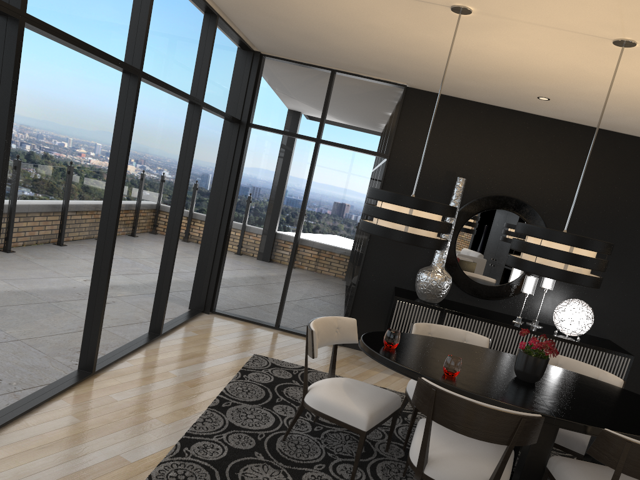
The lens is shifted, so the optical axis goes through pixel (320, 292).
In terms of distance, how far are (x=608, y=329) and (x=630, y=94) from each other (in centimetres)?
254

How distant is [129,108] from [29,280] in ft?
4.12

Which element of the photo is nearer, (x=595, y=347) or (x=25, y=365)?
(x=25, y=365)

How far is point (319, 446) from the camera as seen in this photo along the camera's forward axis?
355 cm

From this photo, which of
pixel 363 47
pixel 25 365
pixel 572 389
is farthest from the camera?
pixel 363 47

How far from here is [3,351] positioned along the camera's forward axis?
113 inches

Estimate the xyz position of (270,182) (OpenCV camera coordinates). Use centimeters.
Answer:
(-51, -116, 576)

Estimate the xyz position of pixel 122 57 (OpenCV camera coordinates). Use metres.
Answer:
(-1.18, -1.40, 3.28)

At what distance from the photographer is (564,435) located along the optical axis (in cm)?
361

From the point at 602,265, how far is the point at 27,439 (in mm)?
3227

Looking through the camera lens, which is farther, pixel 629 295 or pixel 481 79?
pixel 629 295

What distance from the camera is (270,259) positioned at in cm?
590

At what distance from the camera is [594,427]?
110 inches

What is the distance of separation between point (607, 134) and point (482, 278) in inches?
70.6

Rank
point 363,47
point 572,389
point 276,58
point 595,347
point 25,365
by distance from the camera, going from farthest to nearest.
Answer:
point 276,58, point 595,347, point 363,47, point 572,389, point 25,365

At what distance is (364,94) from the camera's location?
550cm

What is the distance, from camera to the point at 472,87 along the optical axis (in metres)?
4.88

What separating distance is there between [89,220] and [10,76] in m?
1.11

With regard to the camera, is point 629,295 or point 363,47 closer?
point 363,47

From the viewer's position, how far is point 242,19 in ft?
14.4

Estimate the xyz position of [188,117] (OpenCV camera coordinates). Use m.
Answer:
(-1.06, -1.41, 4.43)

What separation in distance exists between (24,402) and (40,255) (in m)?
0.88

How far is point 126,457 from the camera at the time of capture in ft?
9.67
